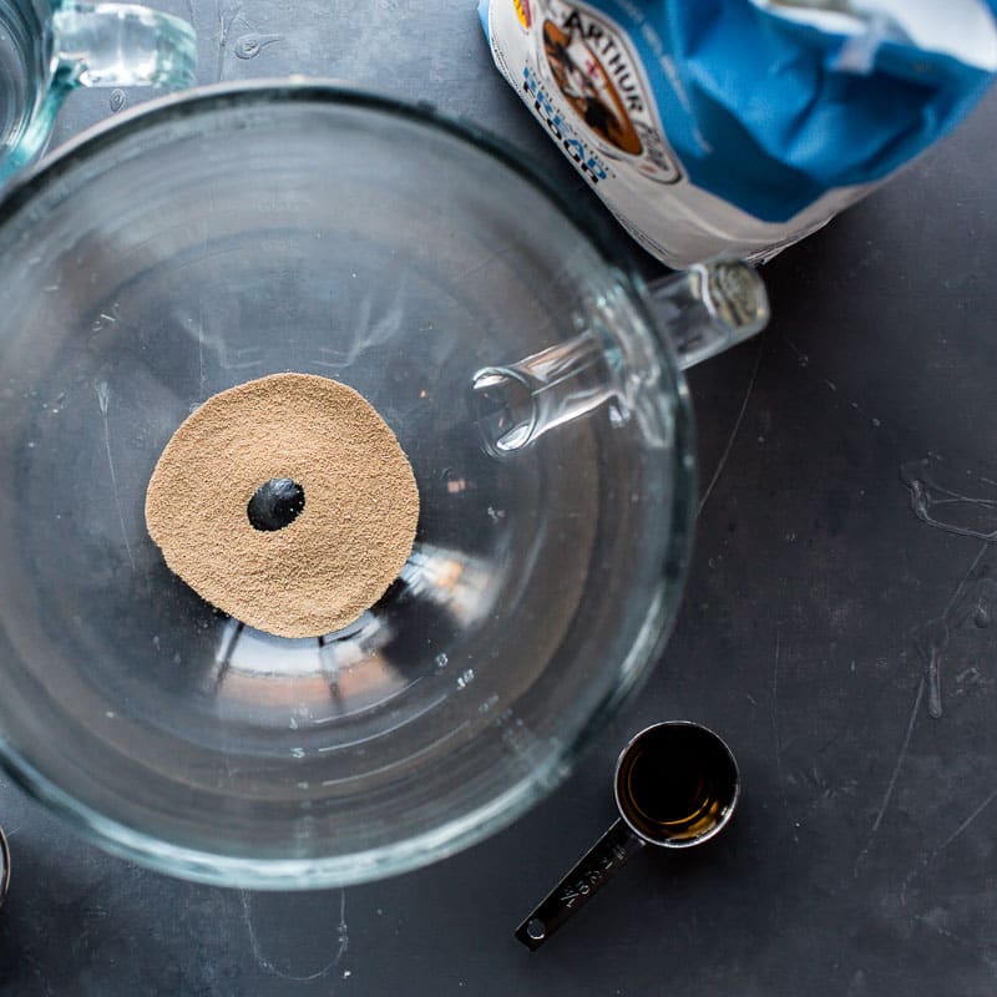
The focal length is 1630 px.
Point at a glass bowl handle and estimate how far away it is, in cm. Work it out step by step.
Pixel: (600, 362)
Endpoints: (477, 425), (762, 284)
Span in the image = sqrt((762 - 477)**2 + (425 - 284)**2) = 318 px
Physical span ~ 9.4 cm
Distance = focal length * physical span / span in the image = 1630 * 9.4 / 318 = 48.2 cm
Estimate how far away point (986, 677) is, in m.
0.564
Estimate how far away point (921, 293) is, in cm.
56.1
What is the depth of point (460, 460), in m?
0.542
